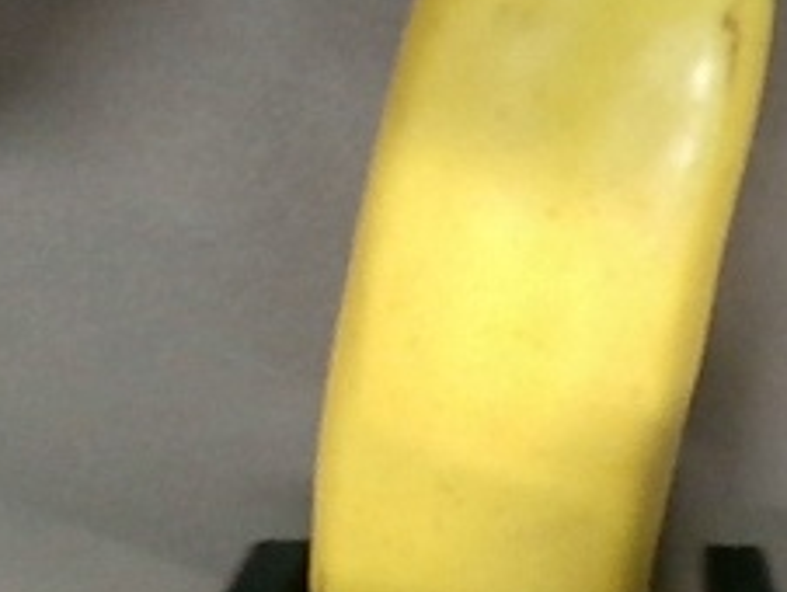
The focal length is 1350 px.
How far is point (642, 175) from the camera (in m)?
0.119
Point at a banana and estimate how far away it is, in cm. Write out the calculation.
Location: (565, 130)
Endpoints: (339, 327), (697, 358)
Size in the image = √((697 − 339)² + (358 − 327)²) = 359 px
Real size ≈ 3.4 cm
Distance from the camera = focal length × real size / size in the image = 1350 × 3.4 / 359 = 12.8 cm
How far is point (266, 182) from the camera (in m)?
0.163
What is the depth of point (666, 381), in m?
0.127
